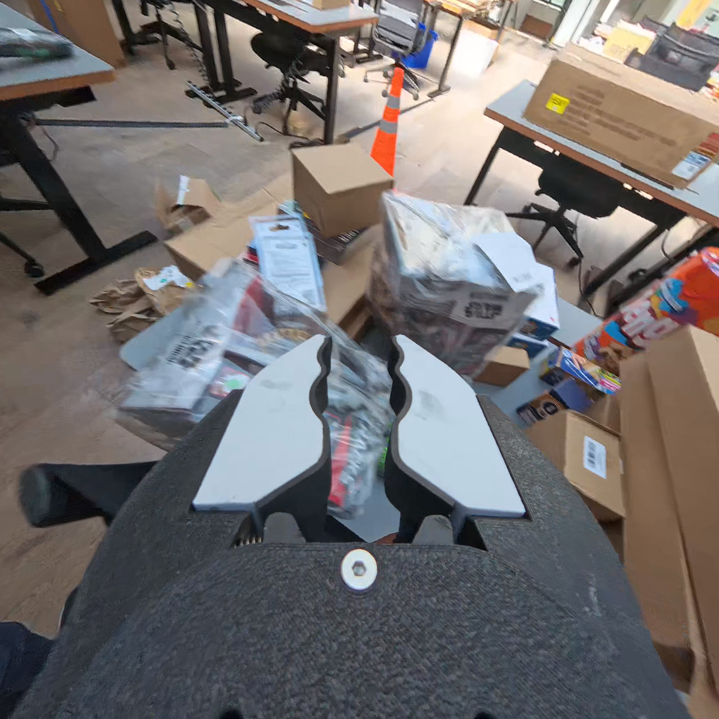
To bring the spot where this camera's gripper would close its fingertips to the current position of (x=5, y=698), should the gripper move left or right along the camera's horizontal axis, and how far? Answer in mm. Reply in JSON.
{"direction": "left", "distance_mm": 472}

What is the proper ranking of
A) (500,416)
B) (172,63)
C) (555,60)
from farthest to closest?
(172,63), (555,60), (500,416)

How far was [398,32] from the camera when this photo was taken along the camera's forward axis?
3.024 metres

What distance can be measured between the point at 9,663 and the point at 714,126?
254.4 centimetres

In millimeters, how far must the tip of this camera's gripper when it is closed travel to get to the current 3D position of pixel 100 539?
1314

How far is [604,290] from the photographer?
2.147 m

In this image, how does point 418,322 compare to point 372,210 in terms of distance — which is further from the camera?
point 372,210

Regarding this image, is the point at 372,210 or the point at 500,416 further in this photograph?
the point at 372,210

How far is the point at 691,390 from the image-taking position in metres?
0.380

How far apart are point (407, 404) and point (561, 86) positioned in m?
2.006

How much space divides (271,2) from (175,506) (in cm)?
270.4

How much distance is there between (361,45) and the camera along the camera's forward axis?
409.2 cm

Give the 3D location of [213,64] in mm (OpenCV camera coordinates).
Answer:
(-1239, -2499, 2557)

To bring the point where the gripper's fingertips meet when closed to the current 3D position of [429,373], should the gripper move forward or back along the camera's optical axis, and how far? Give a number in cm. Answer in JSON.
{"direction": "back", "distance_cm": 4.1}

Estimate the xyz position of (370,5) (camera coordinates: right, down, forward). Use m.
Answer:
(0.151, -4.694, 3.994)

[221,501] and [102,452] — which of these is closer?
[221,501]

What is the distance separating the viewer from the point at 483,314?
41.8 centimetres

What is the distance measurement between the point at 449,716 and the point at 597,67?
220.6 centimetres

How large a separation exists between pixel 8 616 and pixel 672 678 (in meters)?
1.465

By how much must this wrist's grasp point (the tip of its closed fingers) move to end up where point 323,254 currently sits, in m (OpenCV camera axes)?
(-0.067, -0.188, 0.423)

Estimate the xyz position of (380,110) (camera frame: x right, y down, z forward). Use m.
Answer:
(0.220, -2.593, 3.143)

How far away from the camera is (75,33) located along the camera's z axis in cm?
226.9

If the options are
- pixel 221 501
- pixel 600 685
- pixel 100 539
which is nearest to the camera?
pixel 600 685

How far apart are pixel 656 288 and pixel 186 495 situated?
0.768 m

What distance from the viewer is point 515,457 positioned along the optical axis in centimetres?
7.4

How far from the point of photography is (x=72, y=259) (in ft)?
4.919

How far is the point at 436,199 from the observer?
2.431m
